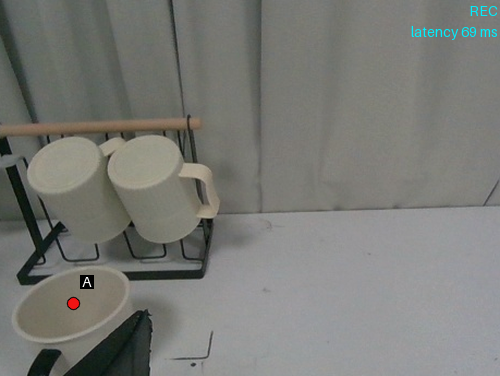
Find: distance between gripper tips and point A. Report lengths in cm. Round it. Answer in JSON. {"estimate_cm": 37}
